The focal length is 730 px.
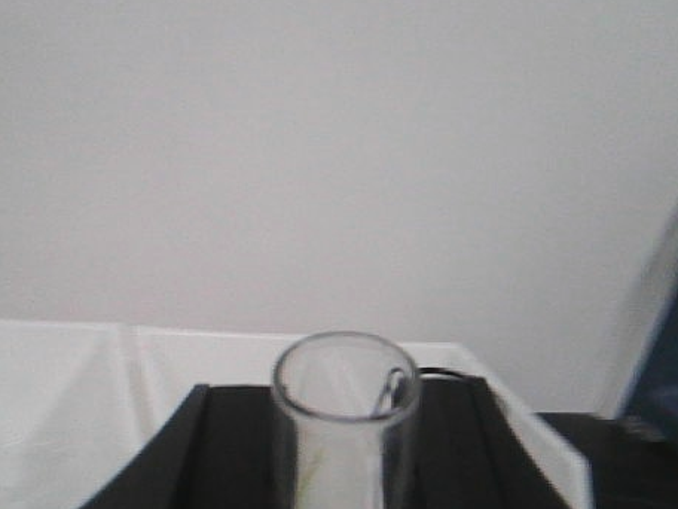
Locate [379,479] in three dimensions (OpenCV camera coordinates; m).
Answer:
(0.005, 0.027, 0.089)

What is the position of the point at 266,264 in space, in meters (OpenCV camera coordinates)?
(-0.064, 0.009, 0.651)

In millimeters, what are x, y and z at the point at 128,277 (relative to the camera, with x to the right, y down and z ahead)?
(-175, 19, 609)

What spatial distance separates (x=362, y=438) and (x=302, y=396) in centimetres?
1.2

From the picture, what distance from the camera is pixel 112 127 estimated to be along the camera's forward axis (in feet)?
1.84

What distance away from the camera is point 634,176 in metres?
0.76

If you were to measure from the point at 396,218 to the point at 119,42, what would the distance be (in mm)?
284

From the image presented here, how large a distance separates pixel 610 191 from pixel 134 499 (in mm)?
748

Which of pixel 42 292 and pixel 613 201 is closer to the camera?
pixel 42 292

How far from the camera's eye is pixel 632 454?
798 mm

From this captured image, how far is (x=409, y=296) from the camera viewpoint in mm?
718

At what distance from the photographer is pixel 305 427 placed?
3.58 inches

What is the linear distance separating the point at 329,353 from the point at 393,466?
0.02m

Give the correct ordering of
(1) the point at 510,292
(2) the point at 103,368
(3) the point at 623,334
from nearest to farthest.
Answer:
(2) the point at 103,368 → (1) the point at 510,292 → (3) the point at 623,334

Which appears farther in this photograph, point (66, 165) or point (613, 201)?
point (613, 201)

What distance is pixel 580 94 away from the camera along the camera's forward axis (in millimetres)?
701

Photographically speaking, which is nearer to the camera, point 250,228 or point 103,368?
point 103,368

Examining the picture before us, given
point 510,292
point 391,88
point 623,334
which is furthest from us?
point 623,334

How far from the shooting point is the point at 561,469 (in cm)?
56.3

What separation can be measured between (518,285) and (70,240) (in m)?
0.44

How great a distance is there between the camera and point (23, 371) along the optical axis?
1.773 ft

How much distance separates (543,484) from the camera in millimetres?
90

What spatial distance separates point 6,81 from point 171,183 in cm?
14.0
